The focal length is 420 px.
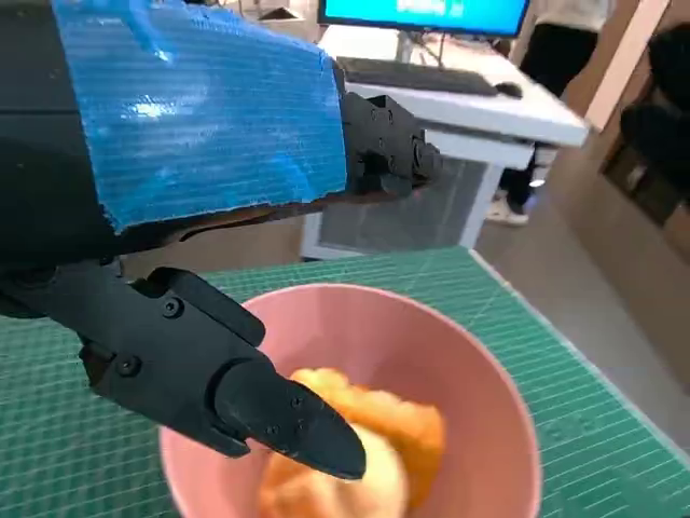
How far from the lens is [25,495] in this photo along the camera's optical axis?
24.9 cm

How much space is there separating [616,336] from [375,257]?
5.276 ft

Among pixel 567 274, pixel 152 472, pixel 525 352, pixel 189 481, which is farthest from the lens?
pixel 567 274

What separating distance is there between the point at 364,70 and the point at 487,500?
38.15 inches

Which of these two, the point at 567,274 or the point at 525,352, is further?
the point at 567,274

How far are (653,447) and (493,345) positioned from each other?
0.484 ft

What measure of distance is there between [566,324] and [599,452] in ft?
5.029

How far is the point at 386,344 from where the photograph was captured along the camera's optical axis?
33.2 cm

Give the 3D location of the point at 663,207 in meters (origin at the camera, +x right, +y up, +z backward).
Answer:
(1.880, 0.319, -2.460)

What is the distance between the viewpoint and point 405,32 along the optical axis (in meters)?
1.075

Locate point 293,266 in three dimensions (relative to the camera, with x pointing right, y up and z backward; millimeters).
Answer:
(-56, -5, -476)

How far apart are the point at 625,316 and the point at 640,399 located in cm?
48.7

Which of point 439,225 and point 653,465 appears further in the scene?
point 439,225

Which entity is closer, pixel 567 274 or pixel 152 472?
pixel 152 472

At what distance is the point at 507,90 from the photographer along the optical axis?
1083 millimetres

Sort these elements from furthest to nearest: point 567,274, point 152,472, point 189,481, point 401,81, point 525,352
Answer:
point 567,274 → point 401,81 → point 525,352 → point 152,472 → point 189,481

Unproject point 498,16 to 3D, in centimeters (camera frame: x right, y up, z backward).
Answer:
(41.5, 65.6, -112.2)

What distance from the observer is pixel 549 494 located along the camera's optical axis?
29.9cm

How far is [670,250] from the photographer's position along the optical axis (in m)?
2.374

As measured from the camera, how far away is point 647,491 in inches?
12.25

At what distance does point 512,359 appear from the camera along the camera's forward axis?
16.01 inches

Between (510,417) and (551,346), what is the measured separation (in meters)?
0.218

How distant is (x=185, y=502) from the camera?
17.1 cm
